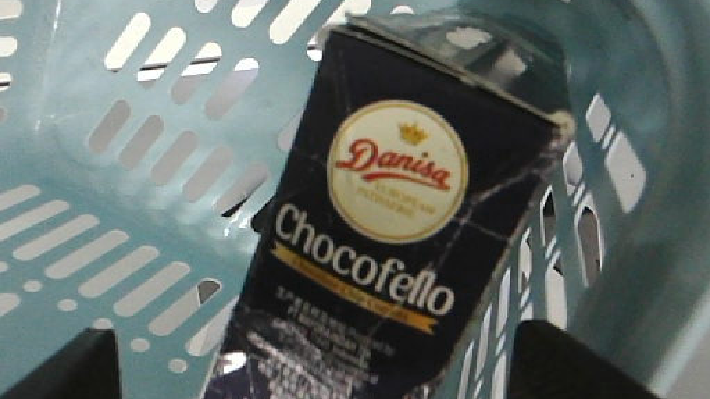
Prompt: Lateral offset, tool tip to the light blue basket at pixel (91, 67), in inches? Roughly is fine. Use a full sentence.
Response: The left-right offset of the light blue basket at pixel (91, 67) with respect to the end effector is 4 inches to the left.

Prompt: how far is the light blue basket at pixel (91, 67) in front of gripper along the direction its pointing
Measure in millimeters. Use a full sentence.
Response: The light blue basket at pixel (91, 67) lies ahead of the gripper tips, along the gripper axis, by 222 millimeters.

